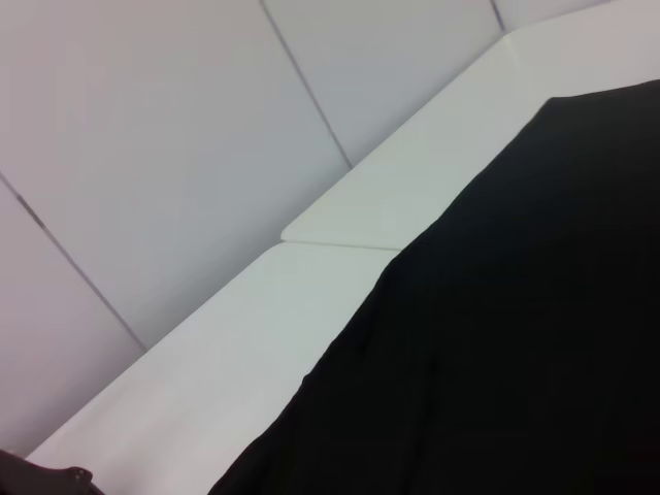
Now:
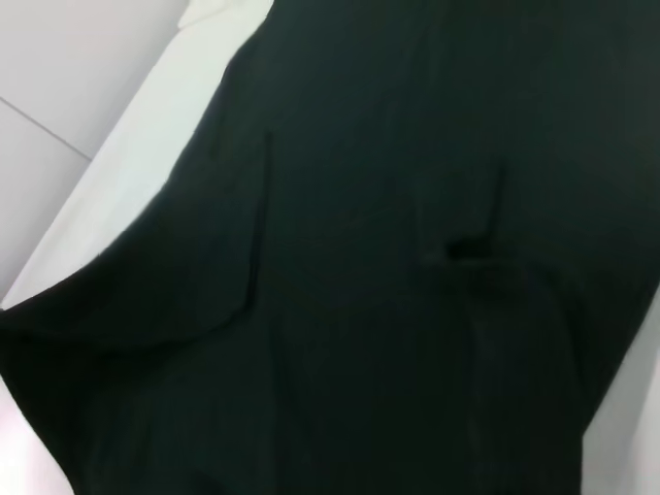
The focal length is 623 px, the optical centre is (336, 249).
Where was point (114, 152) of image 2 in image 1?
[169, 360]
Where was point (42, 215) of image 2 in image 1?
[67, 393]
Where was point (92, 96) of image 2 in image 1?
[168, 279]
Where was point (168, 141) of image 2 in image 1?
[232, 390]
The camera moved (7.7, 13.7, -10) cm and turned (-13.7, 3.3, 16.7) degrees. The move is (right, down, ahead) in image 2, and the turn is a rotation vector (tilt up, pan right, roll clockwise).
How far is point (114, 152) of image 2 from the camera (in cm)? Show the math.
In image 1: (169, 360)
Lens distortion: small
Without the rotation = (169, 360) rotated by (13.7, -3.3, -16.7) degrees = (152, 261)
Disparity in y = 261 - 152 = 109 px
Pixels from centre = 261 - 249 = 12 px
Depth = (focal length * move down - pixels from centre * move ahead) / disparity = (623 * 13.7 - 12 * (-10)) / 109 = (8535.1 - (-120)) / 109 = 8655.1 / 109 = 79.4 cm
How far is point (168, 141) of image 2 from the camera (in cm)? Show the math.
In image 1: (232, 390)
Lens distortion: small
Without the rotation = (232, 390) rotated by (13.7, -3.3, -16.7) degrees = (222, 270)
Disparity in y = 270 - 141 = 129 px
Pixels from centre = 270 - 249 = 21 px
Depth = (focal length * move down - pixels from centre * move ahead) / disparity = (623 * 13.7 - 21 * (-10)) / 129 = (8535.1 - (-210)) / 129 = 8745.1 / 129 = 67.8 cm
